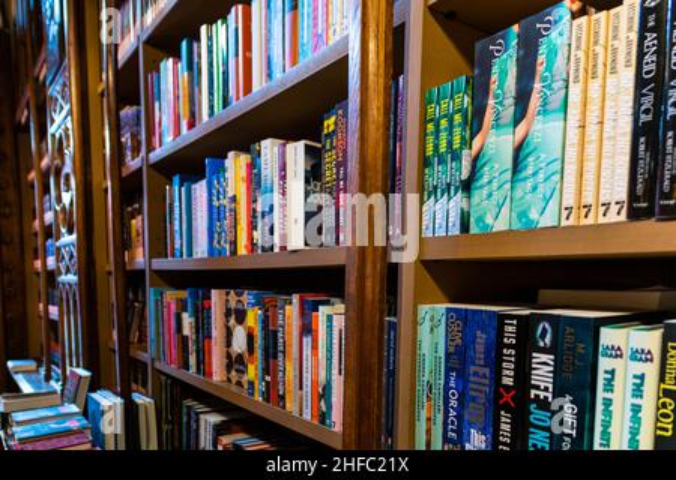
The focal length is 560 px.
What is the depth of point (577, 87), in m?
0.556
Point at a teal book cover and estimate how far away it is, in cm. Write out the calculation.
Position in the image: (493, 131)
Edges: (485, 233), (500, 32)
Apparent span = sqrt((500 - 485)^2 + (233 - 32)^2) = 202 px
True span ≈ 22.5 cm
Distance from the camera = focal length * true span / apparent span = 560 * 22.5 / 202 = 62.4 cm
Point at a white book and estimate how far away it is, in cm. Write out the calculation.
Position in the image: (612, 113)
Edges: (604, 222), (619, 6)
Apparent span = sqrt((619 - 604)^2 + (222 - 6)^2) = 217 px
True span ≈ 20.7 cm
Distance from the camera = focal length * true span / apparent span = 560 * 20.7 / 217 = 53.4 cm
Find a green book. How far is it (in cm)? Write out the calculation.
Position in the image: (430, 162)
Edges: (427, 237), (431, 89)
Apparent span = sqrt((431 - 427)^2 + (237 - 89)^2) = 148 px
True span ≈ 17.9 cm
Distance from the camera = focal length * true span / apparent span = 560 * 17.9 / 148 = 67.7 cm
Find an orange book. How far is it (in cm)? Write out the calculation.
Position in the image: (316, 366)
Edges: (316, 312), (316, 422)
Apparent span = 422 - 312 = 110 px
True span ≈ 16.3 cm
Distance from the camera = focal length * true span / apparent span = 560 * 16.3 / 110 = 83.0 cm
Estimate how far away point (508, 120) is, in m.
0.610
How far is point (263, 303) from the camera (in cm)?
95.4
